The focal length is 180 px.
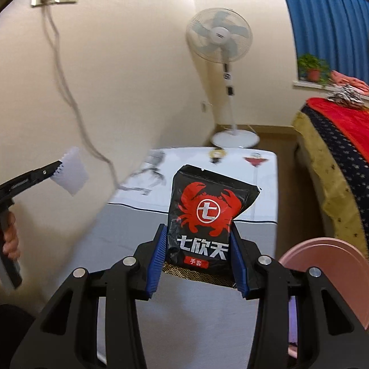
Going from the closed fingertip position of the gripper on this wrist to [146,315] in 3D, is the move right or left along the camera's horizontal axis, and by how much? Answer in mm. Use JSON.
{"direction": "left", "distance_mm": 79}

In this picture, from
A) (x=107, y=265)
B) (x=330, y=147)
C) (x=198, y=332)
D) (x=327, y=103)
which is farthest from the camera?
(x=327, y=103)

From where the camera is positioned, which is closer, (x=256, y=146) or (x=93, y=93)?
(x=93, y=93)

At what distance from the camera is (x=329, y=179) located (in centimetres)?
45.3

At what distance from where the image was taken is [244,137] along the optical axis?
1316mm

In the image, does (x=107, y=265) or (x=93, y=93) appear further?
(x=93, y=93)

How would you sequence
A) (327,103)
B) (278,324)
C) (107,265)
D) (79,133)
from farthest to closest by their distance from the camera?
1. (327,103)
2. (79,133)
3. (107,265)
4. (278,324)

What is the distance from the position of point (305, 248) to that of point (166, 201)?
1.164ft

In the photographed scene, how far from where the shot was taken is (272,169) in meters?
0.46

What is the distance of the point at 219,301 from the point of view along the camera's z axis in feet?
0.75

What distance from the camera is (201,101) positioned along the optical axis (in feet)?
3.98

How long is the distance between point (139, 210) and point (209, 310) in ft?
1.02

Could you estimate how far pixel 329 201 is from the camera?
40.1cm

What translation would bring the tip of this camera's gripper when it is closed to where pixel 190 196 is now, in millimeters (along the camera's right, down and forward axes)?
(-6, -30, -8)

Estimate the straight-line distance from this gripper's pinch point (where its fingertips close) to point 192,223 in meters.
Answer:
0.02

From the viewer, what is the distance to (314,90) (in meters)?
1.01

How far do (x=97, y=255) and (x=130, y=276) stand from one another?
36.0 centimetres

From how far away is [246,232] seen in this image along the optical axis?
0.33 m

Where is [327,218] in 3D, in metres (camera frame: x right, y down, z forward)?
(0.475, 0.114, 0.430)

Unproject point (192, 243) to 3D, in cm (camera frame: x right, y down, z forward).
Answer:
(0.5, 3.7, 10.5)

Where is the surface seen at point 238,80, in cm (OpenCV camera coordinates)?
(44.3, -87.9, 123.2)

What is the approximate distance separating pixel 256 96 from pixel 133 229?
142.5 centimetres

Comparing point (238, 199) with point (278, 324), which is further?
point (238, 199)

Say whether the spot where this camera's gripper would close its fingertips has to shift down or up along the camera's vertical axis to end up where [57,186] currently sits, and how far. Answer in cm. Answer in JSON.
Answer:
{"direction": "up", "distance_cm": 3.4}

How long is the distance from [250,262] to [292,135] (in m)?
1.66

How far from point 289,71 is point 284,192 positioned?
3.354 ft

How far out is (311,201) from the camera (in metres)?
0.78
